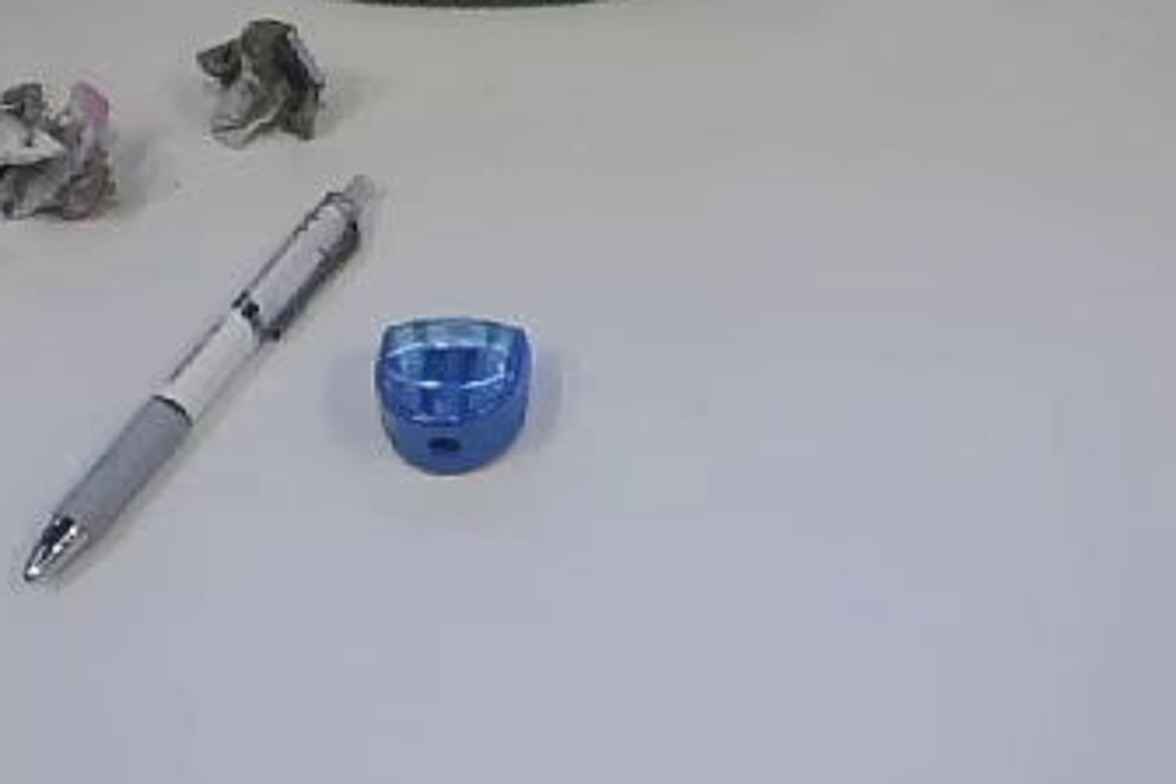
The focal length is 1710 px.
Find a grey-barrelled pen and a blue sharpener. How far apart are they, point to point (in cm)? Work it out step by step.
Grey-barrelled pen: pixel (323, 243), depth ≈ 46.2 cm
Blue sharpener: pixel (453, 372), depth ≈ 42.7 cm
Offset in the image plane ≈ 5.5 cm
Depth offset = 46.2 − 42.7 = 3.5 cm
Total distance = √(offset in the image plane² + depth offset²) = √(5.5² + 3.5²) = 6.5 cm
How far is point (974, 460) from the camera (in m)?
0.427
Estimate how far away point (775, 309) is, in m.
0.459
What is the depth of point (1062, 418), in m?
0.436
